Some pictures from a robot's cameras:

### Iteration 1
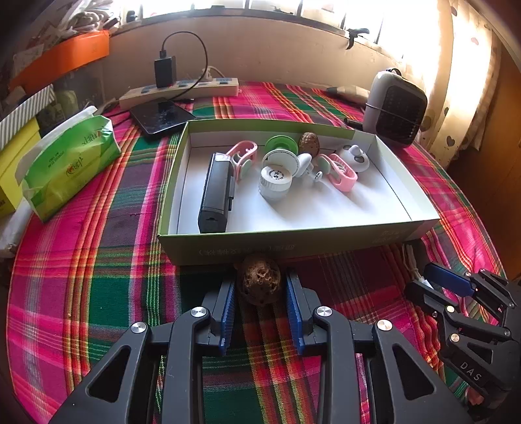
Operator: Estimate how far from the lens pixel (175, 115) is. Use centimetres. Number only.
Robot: 25
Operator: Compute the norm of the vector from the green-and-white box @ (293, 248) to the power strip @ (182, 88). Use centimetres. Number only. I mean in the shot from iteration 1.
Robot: 37

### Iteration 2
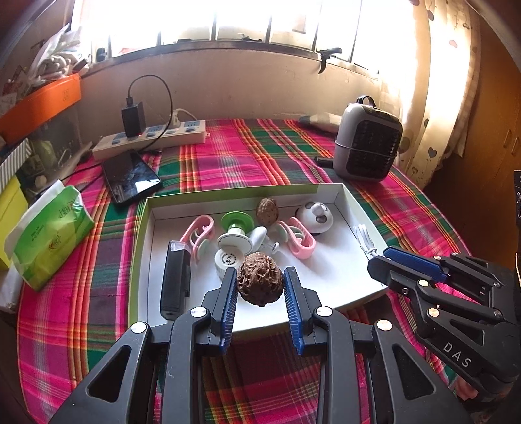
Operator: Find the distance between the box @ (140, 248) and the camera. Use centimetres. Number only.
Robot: 16
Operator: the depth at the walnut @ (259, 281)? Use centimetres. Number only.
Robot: 10

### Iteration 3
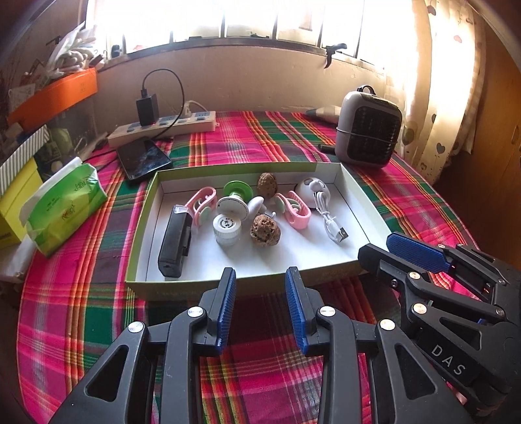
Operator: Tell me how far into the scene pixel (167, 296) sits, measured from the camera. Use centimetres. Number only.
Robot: 14
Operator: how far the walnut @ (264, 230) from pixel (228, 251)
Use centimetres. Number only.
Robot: 4
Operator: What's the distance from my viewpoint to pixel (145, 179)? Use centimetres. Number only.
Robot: 26
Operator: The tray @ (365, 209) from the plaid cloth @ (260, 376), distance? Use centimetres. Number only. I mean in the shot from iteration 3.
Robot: 20
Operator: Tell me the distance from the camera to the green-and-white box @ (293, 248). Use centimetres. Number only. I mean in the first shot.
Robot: 12
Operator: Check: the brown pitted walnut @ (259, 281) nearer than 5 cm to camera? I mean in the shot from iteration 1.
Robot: no
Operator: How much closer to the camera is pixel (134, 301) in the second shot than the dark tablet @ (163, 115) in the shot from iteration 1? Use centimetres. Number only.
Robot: 13
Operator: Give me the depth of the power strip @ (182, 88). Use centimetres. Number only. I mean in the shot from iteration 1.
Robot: 32
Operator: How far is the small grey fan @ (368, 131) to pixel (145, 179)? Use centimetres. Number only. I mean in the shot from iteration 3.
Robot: 36
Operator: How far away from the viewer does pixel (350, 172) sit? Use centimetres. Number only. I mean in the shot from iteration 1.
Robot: 19
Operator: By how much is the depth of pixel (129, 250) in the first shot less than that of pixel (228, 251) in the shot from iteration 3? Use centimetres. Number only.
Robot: 6
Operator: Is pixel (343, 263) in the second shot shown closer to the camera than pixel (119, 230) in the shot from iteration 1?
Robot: no
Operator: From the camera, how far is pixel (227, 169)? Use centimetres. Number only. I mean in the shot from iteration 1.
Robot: 15
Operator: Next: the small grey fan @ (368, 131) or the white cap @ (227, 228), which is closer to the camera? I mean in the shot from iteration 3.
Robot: white cap
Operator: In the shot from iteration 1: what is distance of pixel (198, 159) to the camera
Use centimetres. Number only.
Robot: 20
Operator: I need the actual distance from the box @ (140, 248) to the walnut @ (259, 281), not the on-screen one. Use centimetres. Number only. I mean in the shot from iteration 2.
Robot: 12
